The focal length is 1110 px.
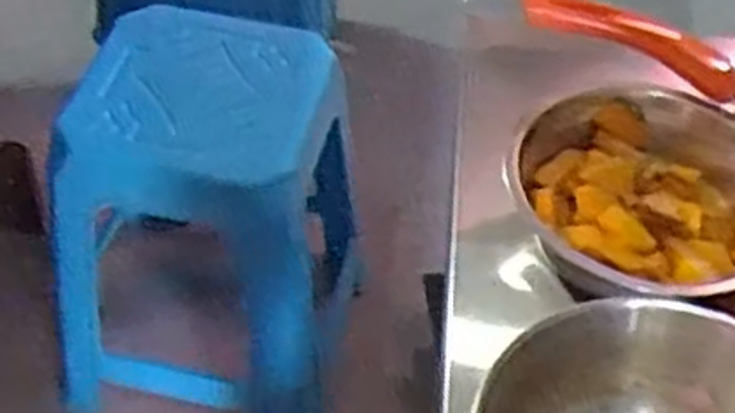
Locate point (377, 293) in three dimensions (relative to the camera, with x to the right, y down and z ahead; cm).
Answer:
(1.4, 12.3, 157.6)

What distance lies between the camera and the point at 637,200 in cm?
68.1

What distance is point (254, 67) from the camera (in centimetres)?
128.5

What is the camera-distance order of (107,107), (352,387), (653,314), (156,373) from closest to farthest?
(653,314) → (107,107) → (156,373) → (352,387)

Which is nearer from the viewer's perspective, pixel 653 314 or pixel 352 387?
pixel 653 314

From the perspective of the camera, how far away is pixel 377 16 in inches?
91.35

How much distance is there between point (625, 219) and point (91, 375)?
93.0 cm

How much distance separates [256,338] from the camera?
1627 mm

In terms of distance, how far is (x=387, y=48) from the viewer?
6.630ft

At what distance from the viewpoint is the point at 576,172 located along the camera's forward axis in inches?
27.91

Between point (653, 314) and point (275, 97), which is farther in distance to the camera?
point (275, 97)

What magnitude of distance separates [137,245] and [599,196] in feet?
3.488

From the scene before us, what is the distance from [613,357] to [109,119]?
79.4 centimetres

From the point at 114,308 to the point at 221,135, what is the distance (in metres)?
0.524

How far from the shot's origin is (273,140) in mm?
1234

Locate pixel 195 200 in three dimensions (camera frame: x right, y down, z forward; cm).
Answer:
(-19.5, -0.7, 125.1)

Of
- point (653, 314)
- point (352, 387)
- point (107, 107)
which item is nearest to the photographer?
point (653, 314)

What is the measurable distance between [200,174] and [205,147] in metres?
0.030

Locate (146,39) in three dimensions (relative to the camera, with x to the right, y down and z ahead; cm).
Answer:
(-26.2, -19.8, 130.7)

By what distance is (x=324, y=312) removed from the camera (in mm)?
1601

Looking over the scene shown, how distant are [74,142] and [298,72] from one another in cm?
26.7

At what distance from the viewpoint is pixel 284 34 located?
1327 millimetres

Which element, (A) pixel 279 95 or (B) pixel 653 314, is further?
(A) pixel 279 95
